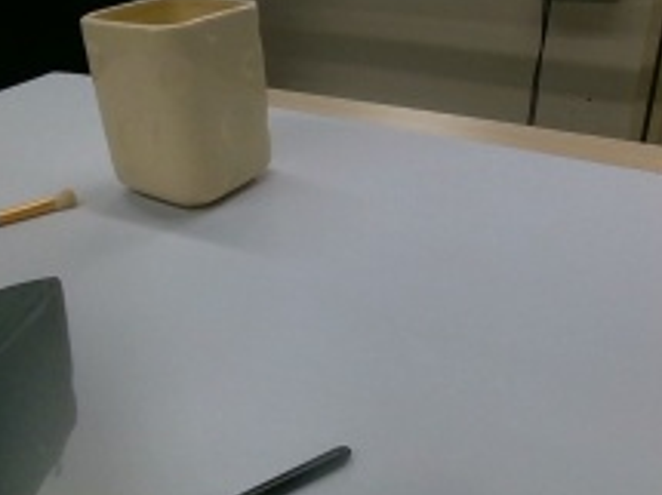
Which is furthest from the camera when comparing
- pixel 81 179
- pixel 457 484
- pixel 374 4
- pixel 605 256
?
pixel 374 4

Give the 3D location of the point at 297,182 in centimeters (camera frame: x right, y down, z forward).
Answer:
(-2.2, -4.1, 42.9)

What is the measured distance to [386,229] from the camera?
37.1 centimetres

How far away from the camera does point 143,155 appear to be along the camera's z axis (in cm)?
39.6

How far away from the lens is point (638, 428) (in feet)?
0.777

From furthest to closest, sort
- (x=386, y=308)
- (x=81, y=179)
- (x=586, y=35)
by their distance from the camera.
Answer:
1. (x=586, y=35)
2. (x=81, y=179)
3. (x=386, y=308)

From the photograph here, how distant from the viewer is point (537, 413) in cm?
24.6

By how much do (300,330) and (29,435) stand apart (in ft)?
0.719

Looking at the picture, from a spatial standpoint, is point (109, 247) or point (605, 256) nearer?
point (605, 256)

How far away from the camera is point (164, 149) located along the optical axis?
0.384m

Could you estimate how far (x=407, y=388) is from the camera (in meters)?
0.261

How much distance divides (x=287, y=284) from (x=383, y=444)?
0.371 feet

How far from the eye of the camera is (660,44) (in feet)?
4.429

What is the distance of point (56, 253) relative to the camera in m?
0.367

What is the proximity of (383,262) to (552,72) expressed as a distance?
1276 mm

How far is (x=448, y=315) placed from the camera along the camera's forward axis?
0.988 ft

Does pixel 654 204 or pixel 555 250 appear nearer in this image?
pixel 555 250

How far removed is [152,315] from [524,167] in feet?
0.839

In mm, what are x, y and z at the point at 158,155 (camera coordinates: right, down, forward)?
(-100, -53, 389)

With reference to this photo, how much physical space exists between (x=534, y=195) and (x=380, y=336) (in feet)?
0.535

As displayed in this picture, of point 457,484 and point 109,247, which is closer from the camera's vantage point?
point 457,484

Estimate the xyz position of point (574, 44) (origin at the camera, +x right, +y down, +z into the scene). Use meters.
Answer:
(0.517, -0.431, 1.422)

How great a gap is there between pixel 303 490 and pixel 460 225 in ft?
0.637
